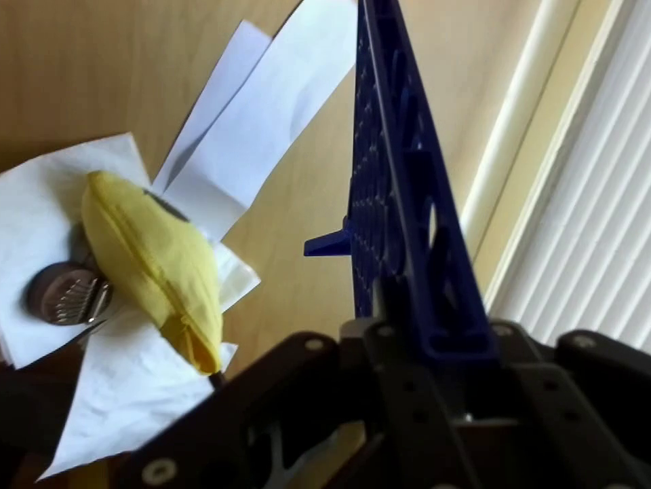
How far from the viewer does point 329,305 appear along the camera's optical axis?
2.002 feet

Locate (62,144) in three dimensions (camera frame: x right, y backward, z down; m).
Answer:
(-0.220, -0.418, -0.084)

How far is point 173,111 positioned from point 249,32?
9.7 cm

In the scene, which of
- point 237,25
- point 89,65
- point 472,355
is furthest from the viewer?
point 237,25

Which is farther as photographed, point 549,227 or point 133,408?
point 549,227

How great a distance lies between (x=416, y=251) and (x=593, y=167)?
495 mm

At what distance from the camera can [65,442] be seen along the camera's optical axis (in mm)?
472

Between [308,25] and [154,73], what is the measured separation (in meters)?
0.146

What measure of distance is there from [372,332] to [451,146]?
0.498 m

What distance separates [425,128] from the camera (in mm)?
147

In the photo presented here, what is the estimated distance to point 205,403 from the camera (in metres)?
0.098

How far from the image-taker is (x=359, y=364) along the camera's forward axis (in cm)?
12.0

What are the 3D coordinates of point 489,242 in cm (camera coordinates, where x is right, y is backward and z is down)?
(21.6, -65.4, -0.3)

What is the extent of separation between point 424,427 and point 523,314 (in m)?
0.566

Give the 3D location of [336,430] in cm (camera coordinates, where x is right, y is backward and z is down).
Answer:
(0.3, -12.2, 4.6)

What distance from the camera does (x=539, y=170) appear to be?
59.0 centimetres

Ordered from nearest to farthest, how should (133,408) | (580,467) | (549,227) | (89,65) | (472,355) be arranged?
(580,467) → (472,355) → (89,65) → (133,408) → (549,227)

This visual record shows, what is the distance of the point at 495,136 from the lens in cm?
60.6

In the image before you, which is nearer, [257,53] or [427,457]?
[427,457]

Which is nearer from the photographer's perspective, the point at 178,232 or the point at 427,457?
the point at 427,457

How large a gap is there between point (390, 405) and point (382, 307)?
56mm

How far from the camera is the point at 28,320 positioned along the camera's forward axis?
0.408 metres

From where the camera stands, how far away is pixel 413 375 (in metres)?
0.099
